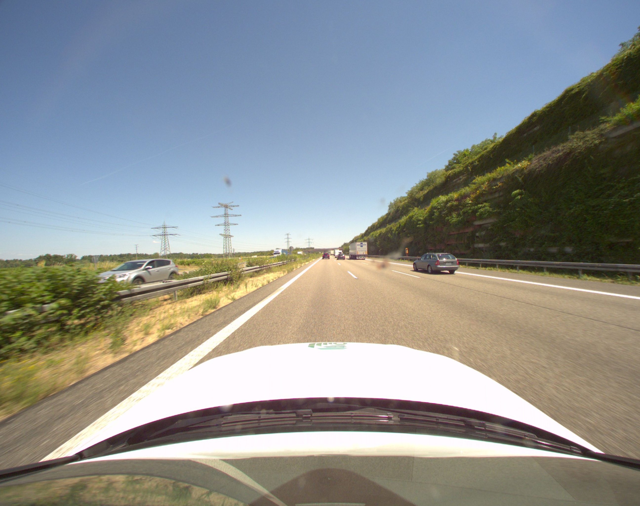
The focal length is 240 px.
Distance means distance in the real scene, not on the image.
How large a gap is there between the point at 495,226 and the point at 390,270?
11567 millimetres

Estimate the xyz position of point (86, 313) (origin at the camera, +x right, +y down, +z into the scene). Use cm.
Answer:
(-446, 114, 448)

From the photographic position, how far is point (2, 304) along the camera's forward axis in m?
3.63

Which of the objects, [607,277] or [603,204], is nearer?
[607,277]

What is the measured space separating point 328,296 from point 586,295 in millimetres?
8319

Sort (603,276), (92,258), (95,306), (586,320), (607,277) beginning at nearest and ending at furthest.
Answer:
1. (95,306)
2. (586,320)
3. (607,277)
4. (603,276)
5. (92,258)

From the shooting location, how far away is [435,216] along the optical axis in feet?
114

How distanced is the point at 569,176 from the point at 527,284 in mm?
11672

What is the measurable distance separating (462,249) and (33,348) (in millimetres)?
32101

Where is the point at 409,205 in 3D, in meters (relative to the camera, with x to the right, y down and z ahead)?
(23.10, -12.47, 65.46)

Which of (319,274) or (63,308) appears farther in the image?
(319,274)

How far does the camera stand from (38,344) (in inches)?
151

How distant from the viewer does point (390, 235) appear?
60656mm

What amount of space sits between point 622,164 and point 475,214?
12.7 meters

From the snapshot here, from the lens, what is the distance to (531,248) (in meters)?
18.7

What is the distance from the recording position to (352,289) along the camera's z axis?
997cm

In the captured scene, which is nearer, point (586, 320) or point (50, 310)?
point (50, 310)

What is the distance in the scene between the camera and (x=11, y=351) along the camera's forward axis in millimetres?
3136

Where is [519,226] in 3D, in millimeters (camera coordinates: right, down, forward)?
(16006, -1987, 19663)

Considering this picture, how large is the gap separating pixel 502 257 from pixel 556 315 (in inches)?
729

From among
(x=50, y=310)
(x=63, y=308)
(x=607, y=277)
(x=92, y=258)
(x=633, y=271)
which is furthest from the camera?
(x=92, y=258)

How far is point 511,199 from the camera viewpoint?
836 inches

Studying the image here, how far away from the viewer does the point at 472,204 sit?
26210mm
